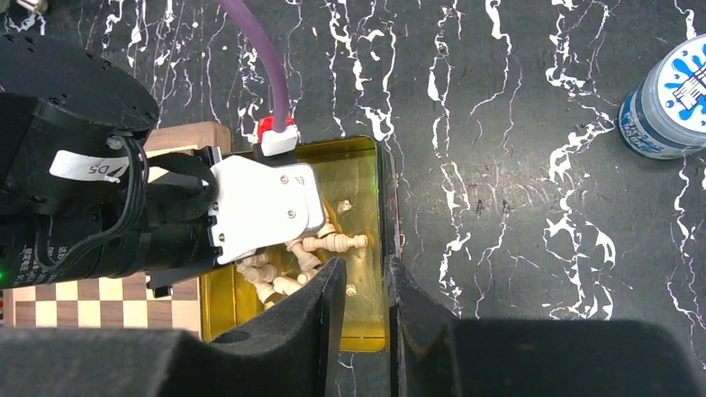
Tell me how far the end effector's fingertips are from the blue-and-white can at column 698, row 95. Reply in plain English.
Answer: Straight-line range from the fingertips to the blue-and-white can at column 698, row 95: 23.3 cm.
